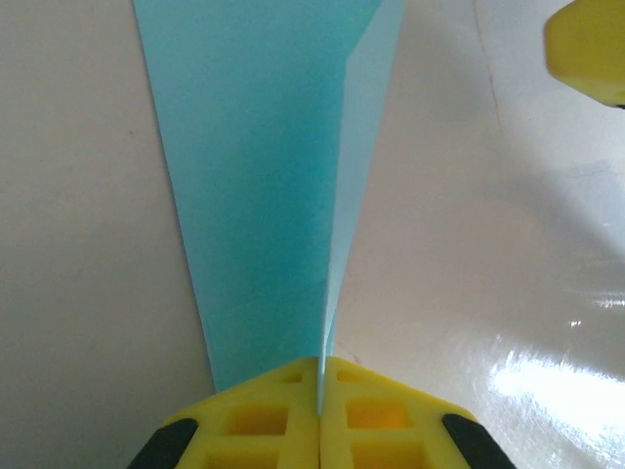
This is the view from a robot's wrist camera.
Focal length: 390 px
distance from camera to the paper at pixel (265, 195)? No need to be exact. 11cm
Is point (311, 176) more in the foreground than point (435, 78)? Yep
Depth check: which is nearer the camera, point (439, 389) or point (138, 65)? Point (138, 65)
What's the length of the vector from the paper at pixel (265, 195) to point (435, 78)? No need to be exact. 9cm
